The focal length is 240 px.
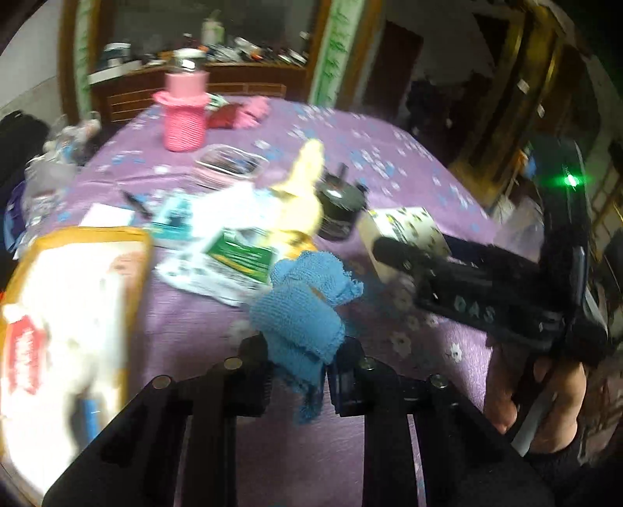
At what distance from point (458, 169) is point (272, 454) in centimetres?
264.6

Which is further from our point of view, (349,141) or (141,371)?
(349,141)

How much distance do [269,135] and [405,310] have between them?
0.42m

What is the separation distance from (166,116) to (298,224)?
0.32 meters

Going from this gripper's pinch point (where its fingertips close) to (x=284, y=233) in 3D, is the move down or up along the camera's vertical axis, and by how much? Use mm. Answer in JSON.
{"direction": "up", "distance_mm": 57}

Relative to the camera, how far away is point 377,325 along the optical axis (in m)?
0.23

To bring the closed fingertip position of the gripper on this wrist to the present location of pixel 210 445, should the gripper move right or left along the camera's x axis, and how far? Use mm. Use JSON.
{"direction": "left", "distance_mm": 21}

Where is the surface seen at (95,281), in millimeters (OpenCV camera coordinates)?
(-177, 22, 152)

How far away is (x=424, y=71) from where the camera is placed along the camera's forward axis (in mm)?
2332

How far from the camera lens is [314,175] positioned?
0.912 feet

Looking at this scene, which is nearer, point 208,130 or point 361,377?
point 361,377

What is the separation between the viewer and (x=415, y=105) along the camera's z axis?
2650mm

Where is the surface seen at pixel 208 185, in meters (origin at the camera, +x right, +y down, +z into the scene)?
(-0.127, -0.099, 0.309)

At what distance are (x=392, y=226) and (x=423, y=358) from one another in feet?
0.47

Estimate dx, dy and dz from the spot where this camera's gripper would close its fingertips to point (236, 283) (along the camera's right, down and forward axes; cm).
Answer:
(-5.5, -1.1, 7.2)

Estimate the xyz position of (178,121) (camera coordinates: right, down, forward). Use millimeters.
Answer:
(-203, -224, 321)

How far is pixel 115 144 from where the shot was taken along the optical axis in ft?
1.16

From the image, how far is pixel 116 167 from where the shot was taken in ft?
1.00

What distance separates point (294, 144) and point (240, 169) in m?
0.19

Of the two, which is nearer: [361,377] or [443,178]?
[361,377]

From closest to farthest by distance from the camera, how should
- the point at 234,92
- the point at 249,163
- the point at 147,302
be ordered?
the point at 147,302 → the point at 249,163 → the point at 234,92

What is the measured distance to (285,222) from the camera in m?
0.24

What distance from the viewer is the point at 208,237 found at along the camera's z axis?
20.7 cm

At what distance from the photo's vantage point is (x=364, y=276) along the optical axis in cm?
26.5

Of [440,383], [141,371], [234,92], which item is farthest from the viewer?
[234,92]

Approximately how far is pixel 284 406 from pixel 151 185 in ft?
1.08

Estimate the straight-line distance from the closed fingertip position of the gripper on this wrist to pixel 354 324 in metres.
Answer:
0.11
